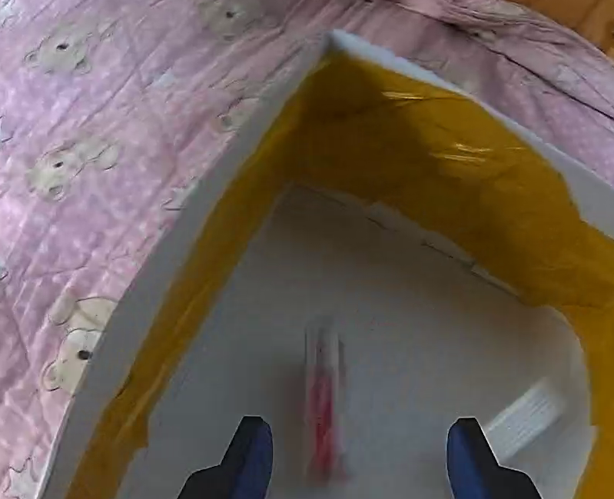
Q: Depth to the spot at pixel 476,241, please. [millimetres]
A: 264 millimetres
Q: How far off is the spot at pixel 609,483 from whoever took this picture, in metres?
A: 0.178 metres
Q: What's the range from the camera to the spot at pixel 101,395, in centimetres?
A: 13.3 centimetres
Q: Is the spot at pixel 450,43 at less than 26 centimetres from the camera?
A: no
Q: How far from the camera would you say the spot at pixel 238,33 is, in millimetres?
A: 352 millimetres
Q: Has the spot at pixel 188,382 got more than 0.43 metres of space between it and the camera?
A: no
